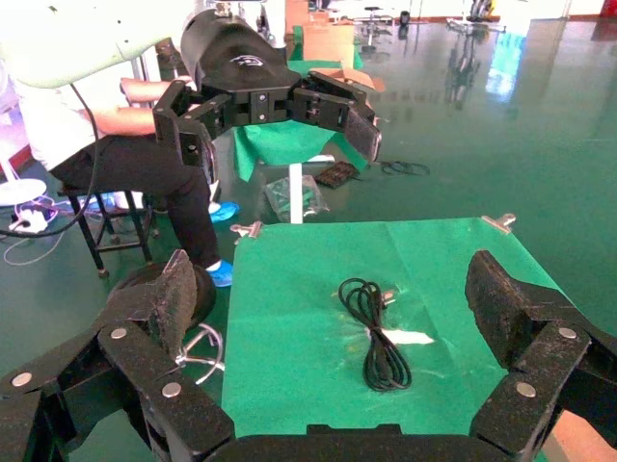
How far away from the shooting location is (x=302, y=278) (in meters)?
0.79

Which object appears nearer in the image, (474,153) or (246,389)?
(246,389)

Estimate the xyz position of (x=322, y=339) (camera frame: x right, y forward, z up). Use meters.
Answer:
(0.022, 0.662, -0.171)

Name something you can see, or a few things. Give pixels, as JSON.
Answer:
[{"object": "power cord", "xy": [377, 331]}]

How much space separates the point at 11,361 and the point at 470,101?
3685 millimetres

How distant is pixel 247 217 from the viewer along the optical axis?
222.6cm

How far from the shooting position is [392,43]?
534.5 centimetres

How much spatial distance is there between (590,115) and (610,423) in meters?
4.08

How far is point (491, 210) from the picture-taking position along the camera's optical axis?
225.4 cm

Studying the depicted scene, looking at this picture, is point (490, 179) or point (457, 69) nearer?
point (490, 179)

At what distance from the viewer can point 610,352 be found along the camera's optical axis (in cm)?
9.4

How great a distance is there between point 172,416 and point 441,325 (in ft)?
2.19

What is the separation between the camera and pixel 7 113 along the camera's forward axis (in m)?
2.64

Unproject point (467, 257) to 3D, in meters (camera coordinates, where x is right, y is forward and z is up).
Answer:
(0.315, 0.841, -0.053)

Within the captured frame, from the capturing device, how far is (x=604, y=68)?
4.44m

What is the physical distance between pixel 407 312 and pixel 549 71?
4.71m

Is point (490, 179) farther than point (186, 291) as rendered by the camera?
Yes

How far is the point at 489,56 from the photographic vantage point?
4.86 meters
